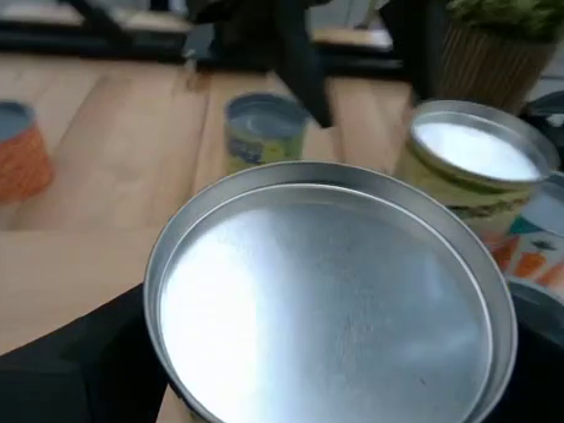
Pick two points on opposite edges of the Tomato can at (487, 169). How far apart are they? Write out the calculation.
Real size ≈ 6.4 cm
Edges: (415, 115), (528, 200)
Size in the image = √((528 − 415)² + (200 − 115)²) = 141 px
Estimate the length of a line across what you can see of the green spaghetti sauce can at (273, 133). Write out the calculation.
Real size ≈ 5.7 cm
Edges: (225, 133), (304, 133)
Size in the image = 304 − 225 = 79 px
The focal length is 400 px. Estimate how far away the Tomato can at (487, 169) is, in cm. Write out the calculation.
Depth = focal length × real size ÷ size in the image = 400 × 6.4 ÷ 141 = 18.2 cm
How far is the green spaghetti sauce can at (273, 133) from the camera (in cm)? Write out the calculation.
Depth = focal length × real size ÷ size in the image = 400 × 5.7 ÷ 79 = 28.9 cm
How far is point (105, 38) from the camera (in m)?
0.50
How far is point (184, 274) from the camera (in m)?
0.09
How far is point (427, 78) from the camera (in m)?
0.25
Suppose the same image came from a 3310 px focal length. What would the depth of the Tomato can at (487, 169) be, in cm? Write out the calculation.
Depth = focal length × real size ÷ size in the image = 3310 × 6.4 ÷ 141 = 150.2 cm
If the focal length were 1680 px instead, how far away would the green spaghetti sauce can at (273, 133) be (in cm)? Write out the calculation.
Depth = focal length × real size ÷ size in the image = 1680 × 5.7 ÷ 79 = 121.2 cm
